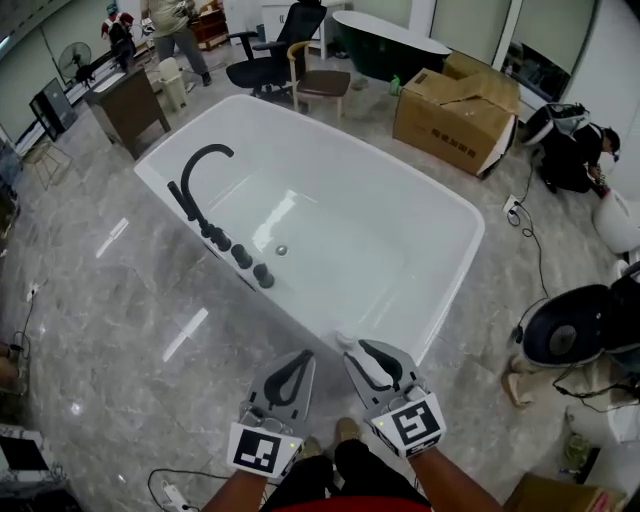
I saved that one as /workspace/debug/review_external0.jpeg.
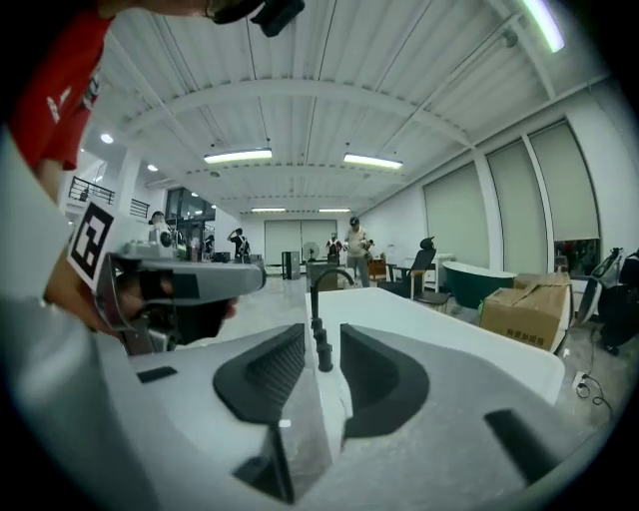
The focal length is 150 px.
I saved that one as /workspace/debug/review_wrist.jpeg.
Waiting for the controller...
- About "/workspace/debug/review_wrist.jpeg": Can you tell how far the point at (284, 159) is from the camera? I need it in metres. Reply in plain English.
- Depth: 2.81 meters.
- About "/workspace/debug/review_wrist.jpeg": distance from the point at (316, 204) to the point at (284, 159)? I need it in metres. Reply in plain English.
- That's roughly 2.44 meters.
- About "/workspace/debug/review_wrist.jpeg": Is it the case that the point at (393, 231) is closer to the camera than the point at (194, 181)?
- No.
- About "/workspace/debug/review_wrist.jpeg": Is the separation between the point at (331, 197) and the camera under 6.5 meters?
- Yes.
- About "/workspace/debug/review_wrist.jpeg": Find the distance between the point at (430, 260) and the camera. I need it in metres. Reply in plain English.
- It's about 1.64 meters away.
